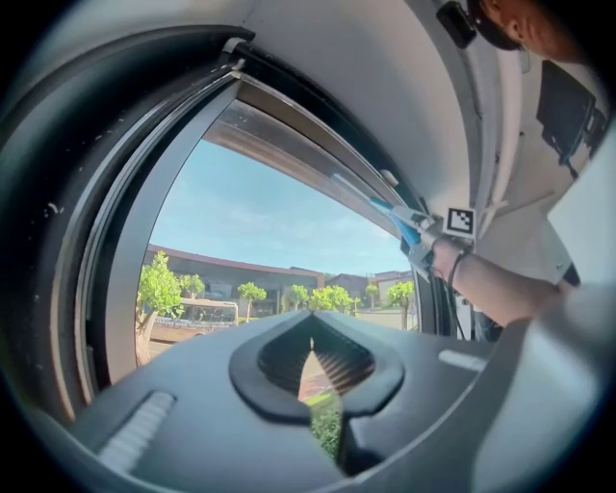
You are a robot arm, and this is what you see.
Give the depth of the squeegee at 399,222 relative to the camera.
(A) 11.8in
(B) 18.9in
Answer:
(A) 11.8in
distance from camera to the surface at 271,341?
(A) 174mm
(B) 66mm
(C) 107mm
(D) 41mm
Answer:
(B) 66mm
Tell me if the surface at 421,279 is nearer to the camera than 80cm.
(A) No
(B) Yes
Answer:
(B) Yes
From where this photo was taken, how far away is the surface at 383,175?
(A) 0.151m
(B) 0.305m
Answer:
(B) 0.305m
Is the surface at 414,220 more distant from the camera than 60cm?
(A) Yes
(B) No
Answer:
(B) No
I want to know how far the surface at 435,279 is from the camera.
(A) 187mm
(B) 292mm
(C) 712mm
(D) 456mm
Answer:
(D) 456mm
